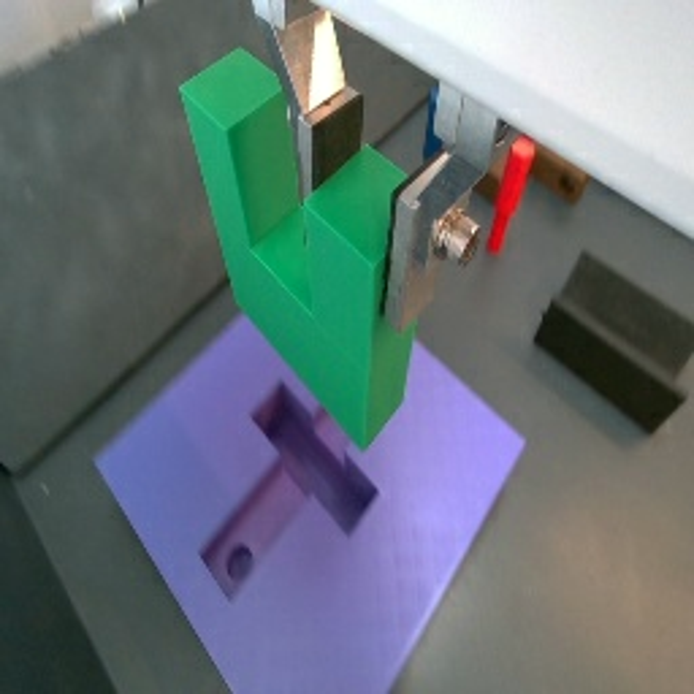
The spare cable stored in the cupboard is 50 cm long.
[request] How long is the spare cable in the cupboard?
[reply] 50 cm
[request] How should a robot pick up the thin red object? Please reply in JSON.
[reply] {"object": "thin red object", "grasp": "close the jaws across its narrow sides", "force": "gentle", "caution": "put down the held part first and avoid bumping nearby items"}
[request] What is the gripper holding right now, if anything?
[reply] A green U-shaped block
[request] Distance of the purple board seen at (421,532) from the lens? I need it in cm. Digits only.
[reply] 29.0
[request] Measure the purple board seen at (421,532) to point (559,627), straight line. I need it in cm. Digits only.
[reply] 12.6
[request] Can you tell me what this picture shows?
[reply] A gripper holds a green U-shaped block above a purple board with recessed slots, with a few other objects on a grey surface behind it.
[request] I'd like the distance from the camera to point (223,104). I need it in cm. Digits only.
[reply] 16.7
